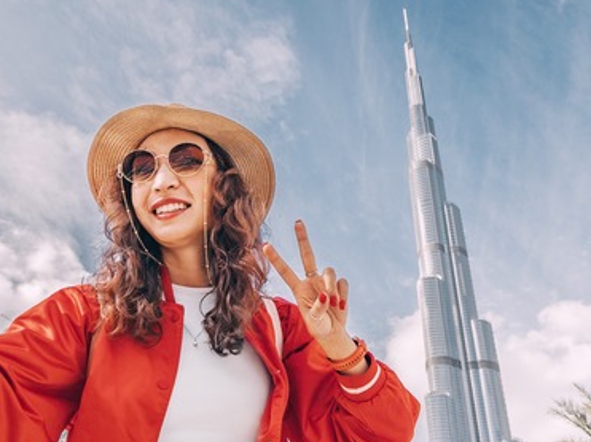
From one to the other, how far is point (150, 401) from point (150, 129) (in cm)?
97

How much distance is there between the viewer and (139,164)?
6.62 ft

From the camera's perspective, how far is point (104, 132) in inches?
83.2

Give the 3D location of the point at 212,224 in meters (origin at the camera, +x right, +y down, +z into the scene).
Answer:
(-0.25, 0.01, 1.96)

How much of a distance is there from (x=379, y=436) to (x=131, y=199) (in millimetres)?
1023

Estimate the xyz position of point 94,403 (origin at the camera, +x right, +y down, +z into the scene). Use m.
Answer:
(-0.44, 0.40, 1.43)

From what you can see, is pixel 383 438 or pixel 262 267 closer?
pixel 383 438

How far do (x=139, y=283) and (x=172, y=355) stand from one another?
0.24 metres

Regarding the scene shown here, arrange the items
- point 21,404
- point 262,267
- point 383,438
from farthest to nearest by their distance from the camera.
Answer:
point 262,267 → point 383,438 → point 21,404

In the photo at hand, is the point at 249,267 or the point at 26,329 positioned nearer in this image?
the point at 26,329

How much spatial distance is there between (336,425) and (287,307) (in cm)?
42

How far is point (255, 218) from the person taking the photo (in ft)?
6.71

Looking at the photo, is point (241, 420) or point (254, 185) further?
point (254, 185)

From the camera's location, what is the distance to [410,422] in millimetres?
1684

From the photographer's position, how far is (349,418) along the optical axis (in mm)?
1645

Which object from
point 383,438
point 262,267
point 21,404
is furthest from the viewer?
point 262,267

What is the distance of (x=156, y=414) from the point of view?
1.44 metres

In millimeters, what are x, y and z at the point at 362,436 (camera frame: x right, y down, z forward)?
(166, 541, 1634)

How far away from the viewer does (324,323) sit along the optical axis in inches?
60.9

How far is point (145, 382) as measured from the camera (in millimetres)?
1475

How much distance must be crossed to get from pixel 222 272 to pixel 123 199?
1.49 ft

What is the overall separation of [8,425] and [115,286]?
447 mm

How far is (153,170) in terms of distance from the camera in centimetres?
198
